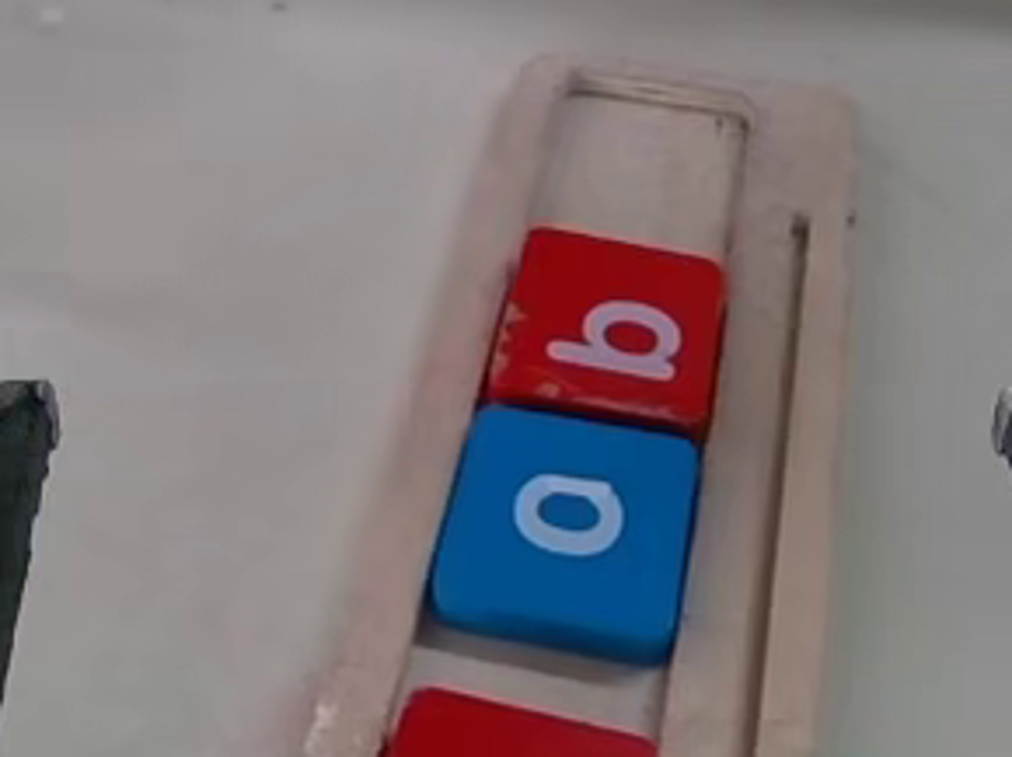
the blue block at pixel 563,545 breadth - 3 centimetres
